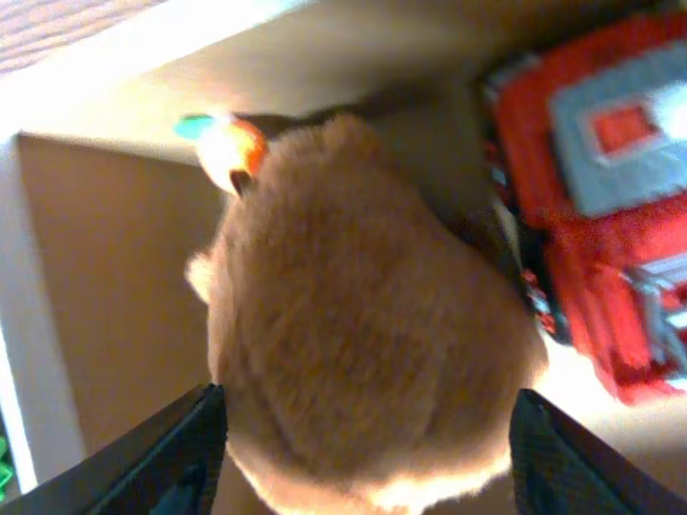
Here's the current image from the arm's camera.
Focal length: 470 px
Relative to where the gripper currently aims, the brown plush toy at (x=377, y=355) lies 0.3 cm right and 1.3 cm up.
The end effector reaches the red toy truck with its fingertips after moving 5.6 cm right, 5.7 cm up and 2.2 cm forward.
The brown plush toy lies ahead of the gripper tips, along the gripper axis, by 0.7 cm.
